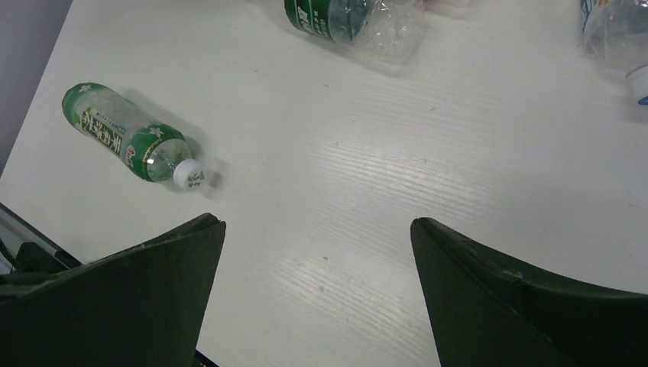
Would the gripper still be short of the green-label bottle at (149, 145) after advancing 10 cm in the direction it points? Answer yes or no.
yes
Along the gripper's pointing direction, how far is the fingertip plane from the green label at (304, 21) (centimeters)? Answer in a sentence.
The forward offset of the green label at (304, 21) from the gripper's fingertips along the gripper's pointing direction is 23 cm.
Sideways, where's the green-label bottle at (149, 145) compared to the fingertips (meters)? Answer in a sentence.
The sideways correction needed to align the end effector with the green-label bottle at (149, 145) is 0.17 m to the left.
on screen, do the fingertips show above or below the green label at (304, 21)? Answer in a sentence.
The fingertips appear below the green label at (304, 21) in the picture.
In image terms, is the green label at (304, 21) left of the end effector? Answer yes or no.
yes
